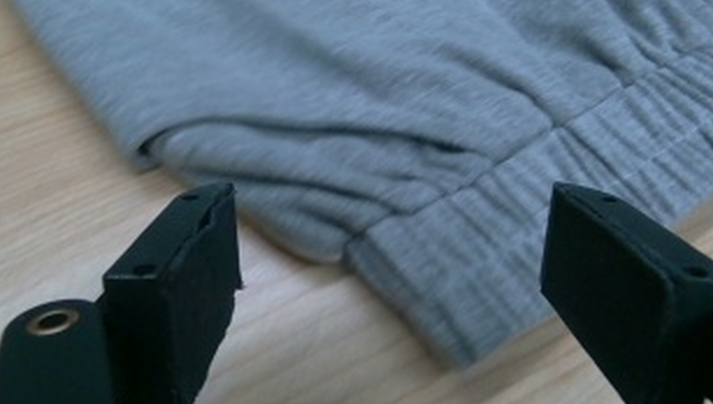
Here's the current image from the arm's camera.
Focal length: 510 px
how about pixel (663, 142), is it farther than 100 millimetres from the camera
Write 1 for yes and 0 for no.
1

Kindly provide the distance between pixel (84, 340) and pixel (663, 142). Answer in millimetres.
Approx. 177 millimetres.

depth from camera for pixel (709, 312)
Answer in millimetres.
Approx. 66 millimetres.

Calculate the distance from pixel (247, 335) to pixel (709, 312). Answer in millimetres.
Approx. 96 millimetres.

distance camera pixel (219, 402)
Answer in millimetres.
Approx. 117 millimetres.

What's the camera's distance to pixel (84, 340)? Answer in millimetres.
Approx. 57 millimetres.

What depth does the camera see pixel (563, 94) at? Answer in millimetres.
Approx. 172 millimetres.

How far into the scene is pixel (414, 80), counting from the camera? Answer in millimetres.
Approx. 162 millimetres.

